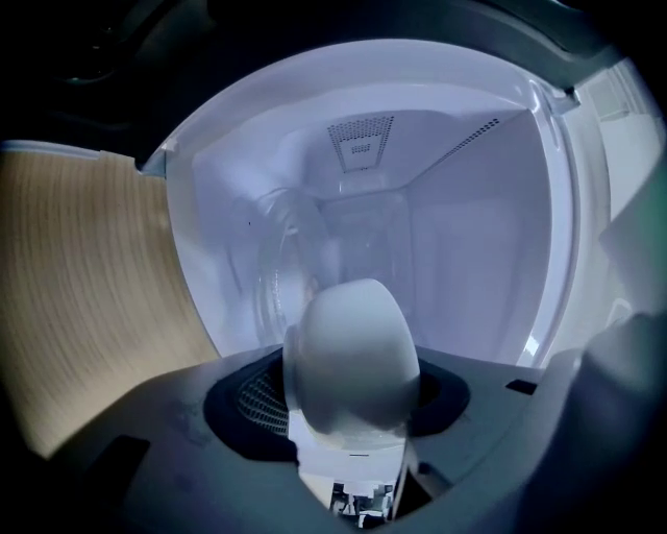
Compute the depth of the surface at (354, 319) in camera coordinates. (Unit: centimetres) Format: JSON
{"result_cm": 7.8}

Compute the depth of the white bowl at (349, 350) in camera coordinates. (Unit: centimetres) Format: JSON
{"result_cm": 7.2}

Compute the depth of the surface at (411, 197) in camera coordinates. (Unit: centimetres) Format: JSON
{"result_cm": 25.0}

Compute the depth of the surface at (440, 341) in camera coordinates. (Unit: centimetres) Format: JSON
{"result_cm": 22.9}

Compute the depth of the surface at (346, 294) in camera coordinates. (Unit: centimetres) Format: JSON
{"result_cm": 8.8}

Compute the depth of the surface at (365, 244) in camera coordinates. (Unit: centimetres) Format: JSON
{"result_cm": 31.0}

